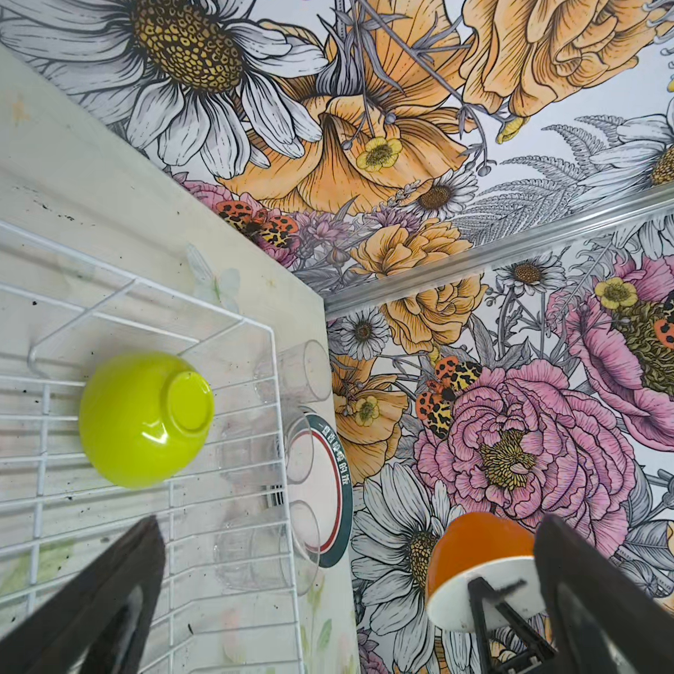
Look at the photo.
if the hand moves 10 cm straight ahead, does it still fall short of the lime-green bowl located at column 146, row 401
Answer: Yes
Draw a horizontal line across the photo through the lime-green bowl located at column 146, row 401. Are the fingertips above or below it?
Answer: In the photo, the fingertips are below the lime-green bowl located at column 146, row 401.
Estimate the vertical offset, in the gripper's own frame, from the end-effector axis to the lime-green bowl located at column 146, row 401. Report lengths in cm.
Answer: You'd move 9.3 cm down.
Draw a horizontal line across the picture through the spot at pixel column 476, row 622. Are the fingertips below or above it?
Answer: The fingertips appear above the spot at pixel column 476, row 622 in the picture.
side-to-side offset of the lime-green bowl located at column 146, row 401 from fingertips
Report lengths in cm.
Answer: From here, 15.5 cm to the left.
